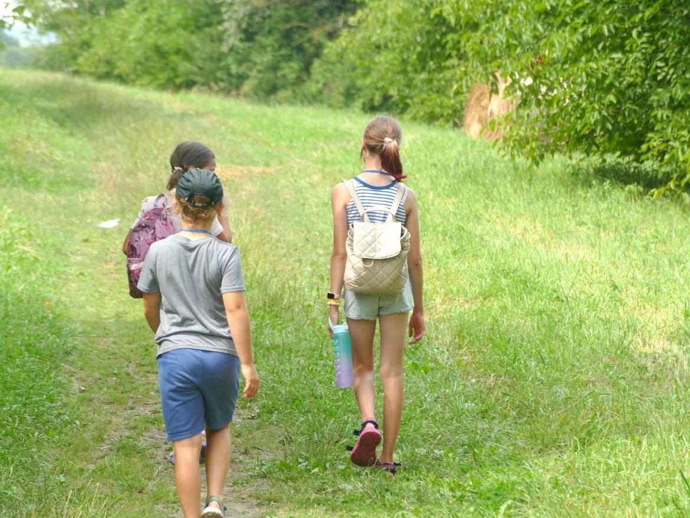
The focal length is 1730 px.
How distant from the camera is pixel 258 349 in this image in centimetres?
1388

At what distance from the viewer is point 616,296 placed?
1512 centimetres

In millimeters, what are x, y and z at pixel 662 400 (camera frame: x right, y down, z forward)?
(1921, 856, 10471)

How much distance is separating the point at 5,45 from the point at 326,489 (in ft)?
100.0

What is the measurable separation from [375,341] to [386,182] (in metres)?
4.71

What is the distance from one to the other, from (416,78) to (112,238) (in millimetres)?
32248

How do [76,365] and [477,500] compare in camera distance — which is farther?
[76,365]

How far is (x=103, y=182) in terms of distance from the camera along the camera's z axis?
2934cm

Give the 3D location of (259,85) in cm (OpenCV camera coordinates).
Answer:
(-388, -789, 7889)

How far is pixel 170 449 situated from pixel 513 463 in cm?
250

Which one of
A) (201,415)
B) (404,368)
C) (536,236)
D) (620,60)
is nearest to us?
(201,415)

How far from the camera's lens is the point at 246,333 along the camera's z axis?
7801 mm

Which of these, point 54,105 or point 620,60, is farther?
point 54,105

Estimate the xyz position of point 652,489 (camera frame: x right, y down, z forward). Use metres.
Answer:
(1.37, 1.02, 7.69)

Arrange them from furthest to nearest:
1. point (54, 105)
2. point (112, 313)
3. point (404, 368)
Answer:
point (54, 105) → point (112, 313) → point (404, 368)

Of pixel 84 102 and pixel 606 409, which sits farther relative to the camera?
pixel 84 102

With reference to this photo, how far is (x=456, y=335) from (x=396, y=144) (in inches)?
189

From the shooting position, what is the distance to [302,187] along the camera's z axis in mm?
28378

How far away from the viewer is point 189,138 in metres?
39.5

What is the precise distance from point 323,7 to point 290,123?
113 feet

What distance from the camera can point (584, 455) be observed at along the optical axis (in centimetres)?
908

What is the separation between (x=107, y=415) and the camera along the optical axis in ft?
38.9

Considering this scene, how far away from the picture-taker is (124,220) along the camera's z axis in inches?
953
